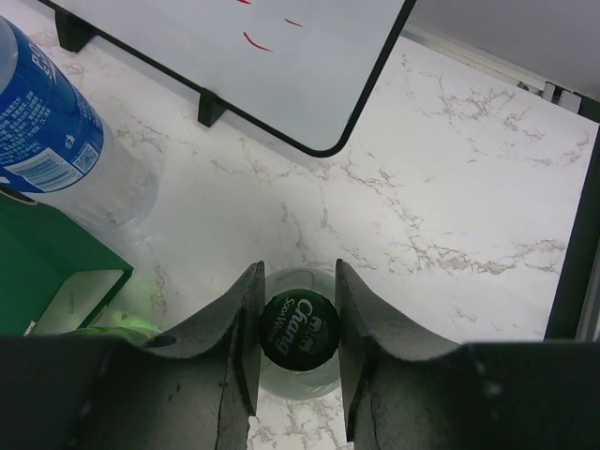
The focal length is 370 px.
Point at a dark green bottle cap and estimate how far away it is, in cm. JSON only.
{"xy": [298, 328], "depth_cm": 11.6}
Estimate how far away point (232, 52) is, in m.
0.27
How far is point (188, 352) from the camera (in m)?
0.06
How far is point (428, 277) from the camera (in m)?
0.30
